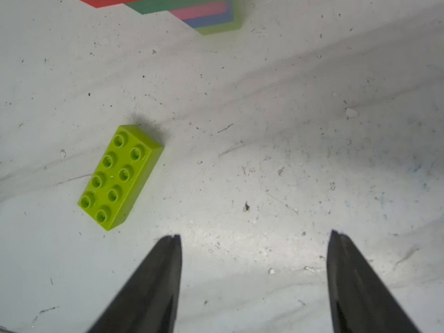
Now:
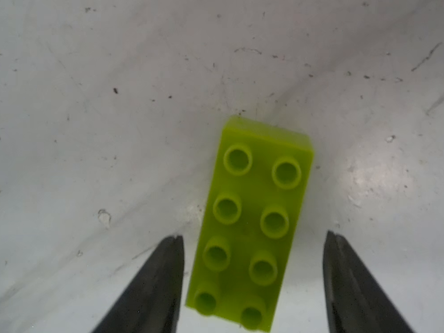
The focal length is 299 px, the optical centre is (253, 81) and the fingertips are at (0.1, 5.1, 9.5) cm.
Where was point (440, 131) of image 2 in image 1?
[223, 167]
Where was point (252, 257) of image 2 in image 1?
[109, 188]
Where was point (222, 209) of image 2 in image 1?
[106, 161]
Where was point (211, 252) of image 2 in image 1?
[95, 179]
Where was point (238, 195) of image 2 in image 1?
[114, 157]
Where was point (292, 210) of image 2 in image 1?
[132, 173]
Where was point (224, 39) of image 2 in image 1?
[142, 87]
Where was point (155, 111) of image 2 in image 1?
[101, 110]
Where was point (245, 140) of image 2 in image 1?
[123, 133]
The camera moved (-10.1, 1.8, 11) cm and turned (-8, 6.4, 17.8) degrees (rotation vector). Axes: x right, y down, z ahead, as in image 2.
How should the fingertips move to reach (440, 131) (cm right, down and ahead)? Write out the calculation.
Same point in image 1: (223, 167)
Lens distortion: small
With the camera's turn undone = (223, 167) rotated by (8, -6.4, -17.8) degrees = (212, 135)
Shift in x = 212 − 440 = -228 px
Pixels from centre = 212 − 253 = -41 px
Depth = (focal length × move right − pixels from centre × move ahead) ÷ shift = (299 × (-10.1) − (-41) × 11) ÷ (-228) = (-3019.9 − (-451)) ÷ (-228) = -2568.9 ÷ (-228) = 11.3 cm
Right of the camera ≈ 7.1 cm
Down from the camera ≈ 1.7 cm
From the fingertips = (right, down, depth) − fingertips = (7.1, 1.7, 11.3) − (0.1, 5.1, 9.5) = (7.0, -3.4, 1.8) cm
Between the fingers? no
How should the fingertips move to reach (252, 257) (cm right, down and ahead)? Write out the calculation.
Same point in image 1: (109, 188)
Lens distortion: small
With the camera's turn undone = (109, 188) rotated by (8, -6.4, -17.8) degrees = (109, 191)
Shift in x = 109 − 252 = -143 px
Pixels from centre = 109 − 253 = -144 px
Depth = (focal length × move right − pixels from centre × move ahead) ÷ shift = (299 × (-10.1) − (-144) × 11) ÷ (-143) = (-3019.9 − (-1584)) ÷ (-143) = -1435.9 ÷ (-143) = 10.0 cm
Right of the camera ≈ 0.0 cm
Down from the camera ≈ 5.4 cm
From the fingertips = (right, down, depth) − fingertips = (0.0, 5.4, 10.0) − (0.1, 5.1, 9.5) = (-0.1, 0.3, 0.5) cm
Between the fingers? yes
